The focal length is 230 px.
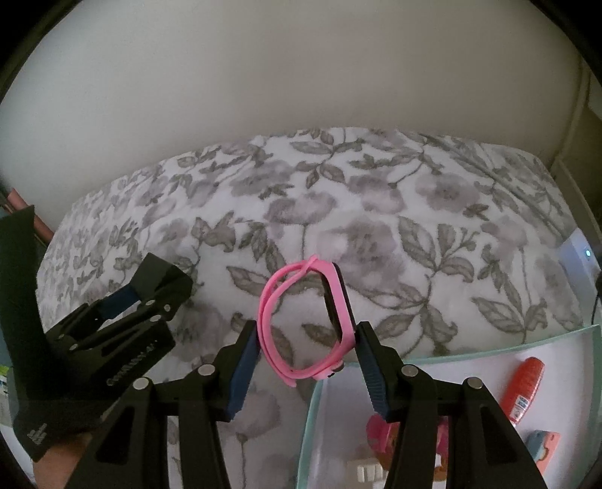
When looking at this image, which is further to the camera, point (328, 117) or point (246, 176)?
point (328, 117)

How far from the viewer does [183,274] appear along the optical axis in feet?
0.561

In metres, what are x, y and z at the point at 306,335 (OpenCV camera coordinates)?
(0.001, 0.052, 0.166)

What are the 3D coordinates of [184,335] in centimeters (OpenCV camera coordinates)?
(-11.0, 6.4, 18.3)

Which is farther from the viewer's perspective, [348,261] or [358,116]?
[358,116]

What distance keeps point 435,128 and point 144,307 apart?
42.2 centimetres

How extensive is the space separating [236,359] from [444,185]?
0.251 m

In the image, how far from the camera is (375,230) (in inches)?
7.47

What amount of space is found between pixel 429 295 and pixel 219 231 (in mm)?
203

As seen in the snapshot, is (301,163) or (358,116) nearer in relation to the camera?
(301,163)

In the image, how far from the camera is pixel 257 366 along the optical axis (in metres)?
0.161

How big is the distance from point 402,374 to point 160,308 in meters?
0.160

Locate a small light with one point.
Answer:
(588, 253)

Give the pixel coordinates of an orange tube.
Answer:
(525, 391)

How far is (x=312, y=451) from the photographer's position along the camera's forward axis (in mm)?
116

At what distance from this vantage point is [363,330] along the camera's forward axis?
0.341 feet

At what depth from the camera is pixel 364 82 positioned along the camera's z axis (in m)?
0.245

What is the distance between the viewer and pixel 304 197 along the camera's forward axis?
231 millimetres

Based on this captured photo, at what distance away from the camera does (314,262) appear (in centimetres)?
12.0
